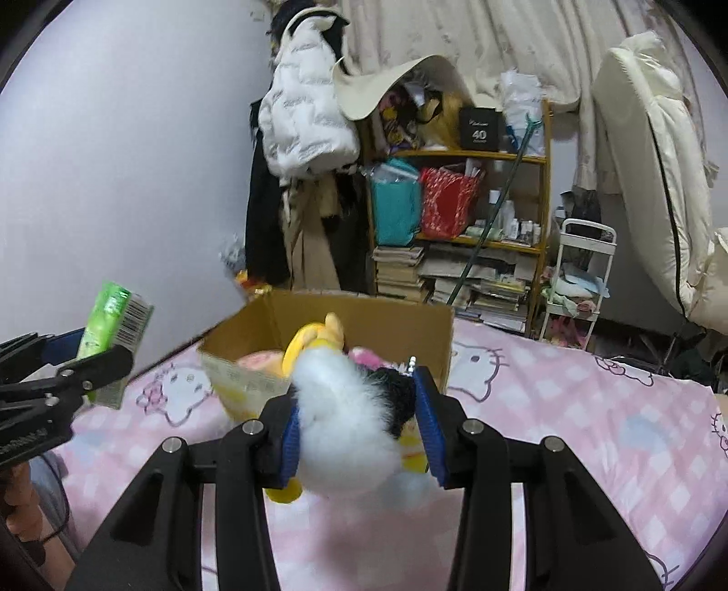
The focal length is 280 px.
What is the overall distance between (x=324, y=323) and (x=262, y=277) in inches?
34.29

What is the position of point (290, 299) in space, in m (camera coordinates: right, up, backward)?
(-0.092, 0.003, -0.356)

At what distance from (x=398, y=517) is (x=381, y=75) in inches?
46.74

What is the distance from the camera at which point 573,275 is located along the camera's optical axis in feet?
2.474

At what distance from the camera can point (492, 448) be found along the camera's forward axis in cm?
6.2

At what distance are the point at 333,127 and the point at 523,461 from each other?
90.5 cm

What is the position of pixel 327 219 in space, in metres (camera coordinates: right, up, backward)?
(-0.143, 0.348, -1.143)

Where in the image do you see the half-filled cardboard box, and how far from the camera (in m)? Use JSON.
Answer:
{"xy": [396, 325], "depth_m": 0.323}

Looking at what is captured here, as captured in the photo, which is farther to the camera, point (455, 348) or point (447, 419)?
point (455, 348)

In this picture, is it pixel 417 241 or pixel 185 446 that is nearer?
pixel 185 446

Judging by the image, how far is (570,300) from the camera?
703 mm

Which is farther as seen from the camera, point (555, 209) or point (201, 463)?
point (555, 209)

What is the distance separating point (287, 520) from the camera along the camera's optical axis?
0.633ft

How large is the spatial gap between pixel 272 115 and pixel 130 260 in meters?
0.765

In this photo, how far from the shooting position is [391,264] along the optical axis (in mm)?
1121

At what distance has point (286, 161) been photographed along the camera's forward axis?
2.584ft

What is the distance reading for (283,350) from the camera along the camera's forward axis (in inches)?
15.91

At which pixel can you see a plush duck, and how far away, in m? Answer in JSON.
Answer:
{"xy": [350, 423], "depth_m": 0.080}

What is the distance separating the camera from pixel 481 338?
43.1cm
